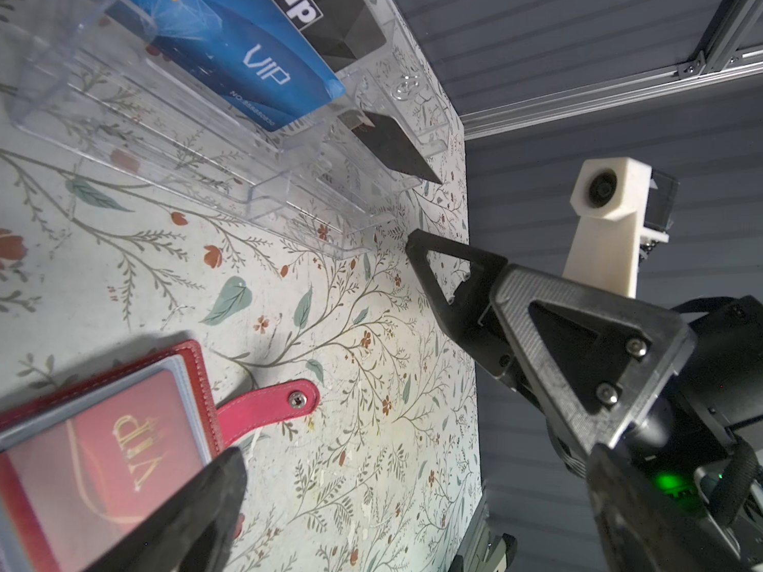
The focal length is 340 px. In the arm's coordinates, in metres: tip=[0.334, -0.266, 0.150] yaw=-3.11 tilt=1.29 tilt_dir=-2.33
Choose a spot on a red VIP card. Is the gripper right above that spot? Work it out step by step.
Red VIP card: pixel (82, 481)
Where the gripper would land: (145, 435)
Offset right in the image ≈ -0.017 m
Offset up in the image ≈ -0.011 m
Image right, in the arm's axes = (cos(yaw), sin(yaw)) = (cos(-3.11), sin(-3.11)) = (-1.000, -0.032)
Image up, in the arm's axes = (-sin(yaw), cos(yaw)) = (0.032, -1.000)
Move = offset right * image right + offset up * image up = -0.017 * (-1.000, -0.032) + (-0.011) * (0.032, -1.000) = (0.017, 0.012) m
Goal = tip + move = (0.334, -0.266) + (0.017, 0.012) = (0.351, -0.254) m
Length of the move = sqrt(0.017^2 + 0.012^2) = 0.021 m
Lined up (within 0.02 m)? 0.021 >= 0.02, so no
